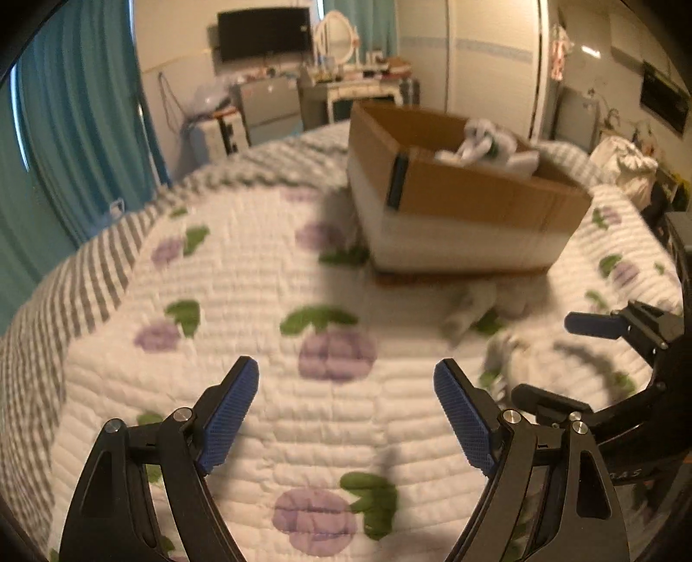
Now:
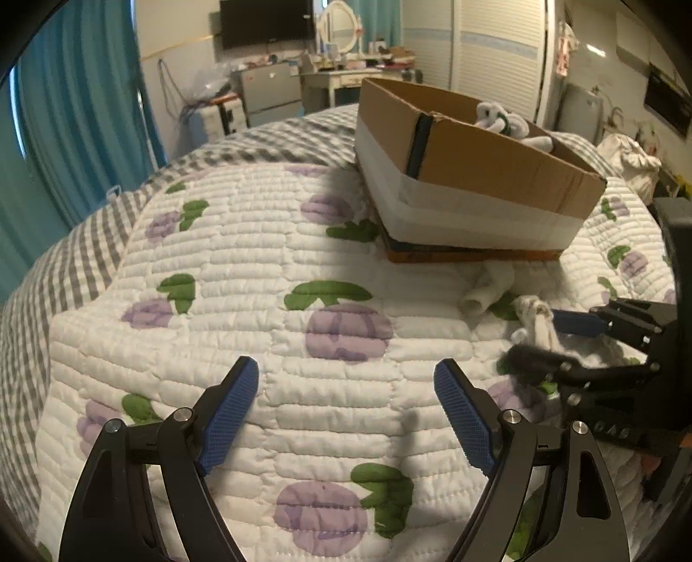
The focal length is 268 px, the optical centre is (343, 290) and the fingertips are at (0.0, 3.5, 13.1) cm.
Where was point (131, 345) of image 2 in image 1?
[145, 368]
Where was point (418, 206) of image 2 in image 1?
[400, 236]
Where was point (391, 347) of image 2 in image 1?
[375, 367]
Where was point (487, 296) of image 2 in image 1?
[469, 316]
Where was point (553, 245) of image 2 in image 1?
[538, 262]
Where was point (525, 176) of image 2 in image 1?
[503, 203]
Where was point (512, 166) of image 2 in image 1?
[489, 195]
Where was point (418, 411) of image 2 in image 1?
[398, 425]
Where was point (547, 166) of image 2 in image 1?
[525, 192]
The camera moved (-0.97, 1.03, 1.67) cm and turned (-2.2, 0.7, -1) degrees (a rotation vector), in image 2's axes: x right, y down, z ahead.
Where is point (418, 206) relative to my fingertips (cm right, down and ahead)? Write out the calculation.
In image 1: (400, 236)
Lens distortion: too large to triangulate
Estimated depth: about 15.3 cm
Right of the camera: about 4.6 cm
Down from the camera: about -5.1 cm
From the fingertips = (right, down, depth) - fingertips = (4.6, -5.1, 15.3) - (0.0, 3.5, 13.1) = (4.6, -8.6, 2.2) cm
If I closed now, would that point be between the fingertips? no
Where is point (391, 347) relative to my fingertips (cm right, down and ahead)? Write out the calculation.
In image 1: (375, 367)
Lens distortion: small
Corrected for the turn = (375, 367) rotated by (2.2, -0.7, 1) degrees = (370, 356)
Parallax in x = 370 - 391 = -21 px
Pixels from centre = 370 - 343 = 27 px
Depth = (focal length * move right - pixels from centre * move ahead) / parallax = (268 * (-0.97) - 27 * 1.67) / (-21) = (-259.96 - 45.09) / (-21) = -305.05 / (-21) = 14.5 cm
Right of the camera: about 2.7 cm
Down from the camera: about 3.2 cm
From the fingertips = (right, down, depth) - fingertips = (2.7, 3.2, 14.5) - (0.0, 3.5, 13.1) = (2.7, -0.3, 1.4) cm
If I closed now, would that point be between the fingertips? maybe
